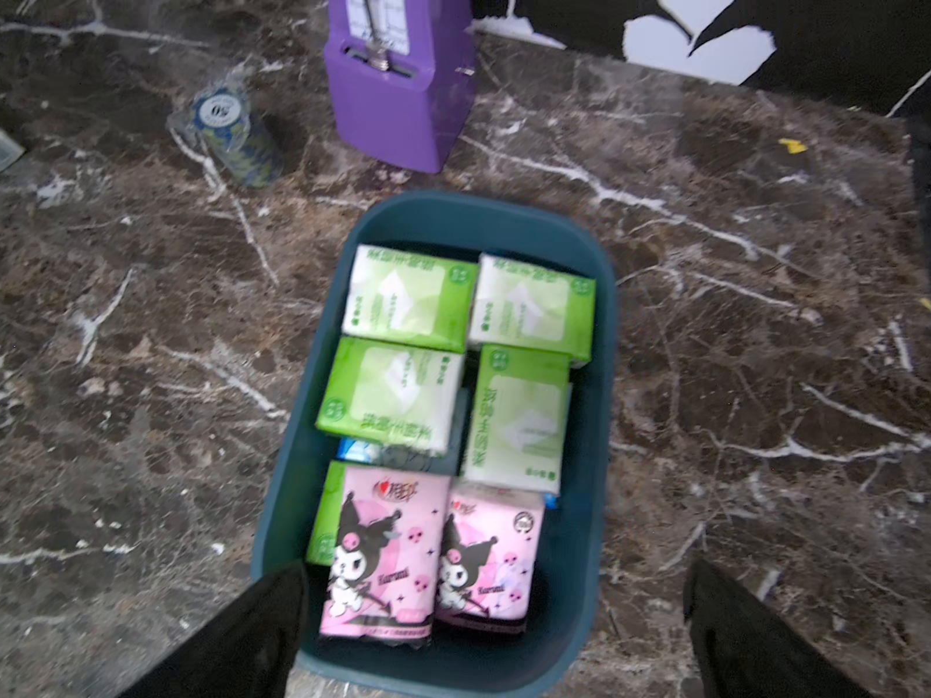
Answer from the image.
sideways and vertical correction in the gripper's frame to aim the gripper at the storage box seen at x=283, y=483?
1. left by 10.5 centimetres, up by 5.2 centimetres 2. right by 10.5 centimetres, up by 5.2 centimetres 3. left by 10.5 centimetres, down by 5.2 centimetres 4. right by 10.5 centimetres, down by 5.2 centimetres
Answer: 3
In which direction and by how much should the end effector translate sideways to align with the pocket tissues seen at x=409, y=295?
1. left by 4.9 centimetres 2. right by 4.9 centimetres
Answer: 1
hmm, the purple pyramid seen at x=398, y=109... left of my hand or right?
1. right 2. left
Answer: 2
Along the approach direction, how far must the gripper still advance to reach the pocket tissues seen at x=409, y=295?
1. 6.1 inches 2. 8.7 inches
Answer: 1
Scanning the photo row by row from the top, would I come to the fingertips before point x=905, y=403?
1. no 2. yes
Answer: 1
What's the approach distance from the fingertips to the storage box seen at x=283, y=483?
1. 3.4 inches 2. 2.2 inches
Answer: 1
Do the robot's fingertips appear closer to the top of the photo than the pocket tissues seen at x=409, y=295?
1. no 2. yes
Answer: 1
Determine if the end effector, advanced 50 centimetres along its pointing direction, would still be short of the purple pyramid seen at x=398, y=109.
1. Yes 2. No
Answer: 2
